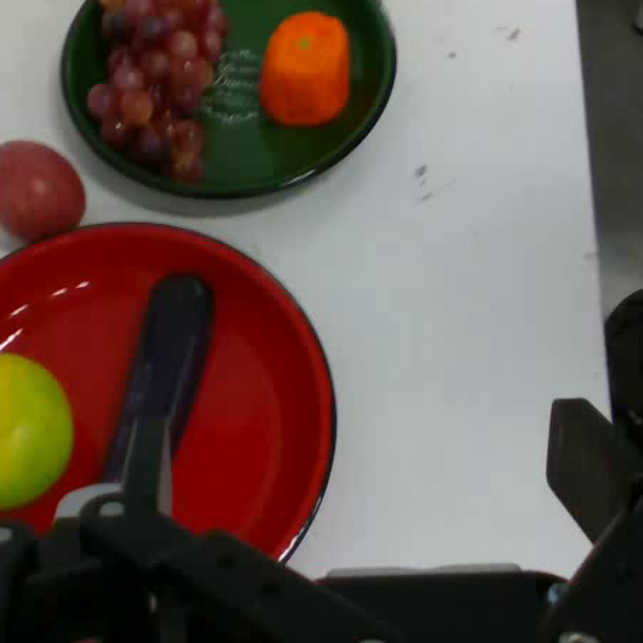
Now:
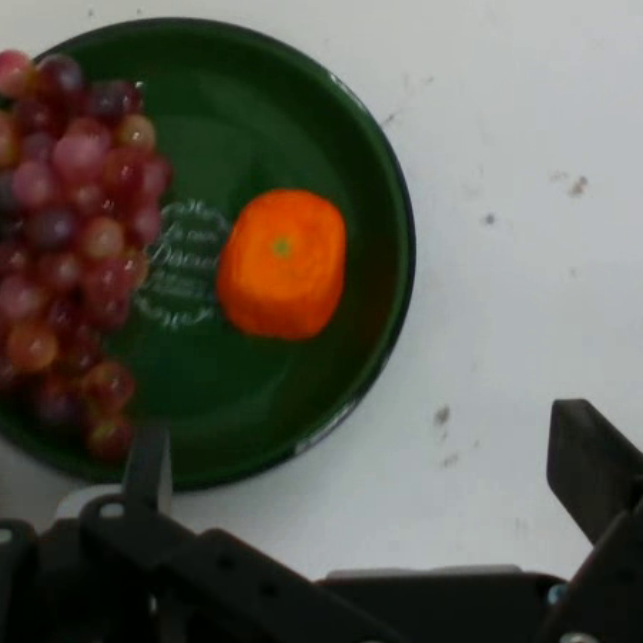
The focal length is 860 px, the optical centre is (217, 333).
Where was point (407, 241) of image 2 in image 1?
[390, 53]
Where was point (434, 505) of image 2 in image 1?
[416, 224]
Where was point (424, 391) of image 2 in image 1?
[407, 157]
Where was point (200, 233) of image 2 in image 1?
[247, 68]
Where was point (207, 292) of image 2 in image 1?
[253, 102]
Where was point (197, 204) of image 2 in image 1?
[245, 51]
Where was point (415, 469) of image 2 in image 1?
[402, 204]
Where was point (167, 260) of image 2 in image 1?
[225, 84]
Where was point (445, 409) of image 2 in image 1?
[423, 167]
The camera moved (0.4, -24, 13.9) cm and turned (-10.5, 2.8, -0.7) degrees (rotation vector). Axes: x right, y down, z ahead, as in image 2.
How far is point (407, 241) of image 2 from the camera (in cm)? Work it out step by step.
Same point in image 1: (390, 53)
Lens distortion: small
Corrected for the turn = (390, 53) rotated by (10.5, -2.8, 0.7) degrees = (363, -129)
Parallax in y = -129 - 241 = -370 px
Pixels from centre = -129 - 333 = -462 px
Depth = (focal length * move down - pixels from centre * move ahead) / parallax = (860 * (-24) - (-462) * 13.9) / (-370) = (-20640 - (-6421.8)) / (-370) = -14218.2 / (-370) = 38.4 cm
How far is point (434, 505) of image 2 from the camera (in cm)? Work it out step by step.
Same point in image 1: (416, 224)
Lens distortion: small
Corrected for the turn = (416, 224) rotated by (10.5, -2.8, 0.7) degrees = (382, 62)
Parallax in y = 62 - 505 = -443 px
Pixels from centre = 62 - 333 = -271 px
Depth = (focal length * move down - pixels from centre * move ahead) / parallax = (860 * (-24) - (-271) * 13.9) / (-443) = (-20640 - (-3766.9)) / (-443) = -16873.1 / (-443) = 38.1 cm
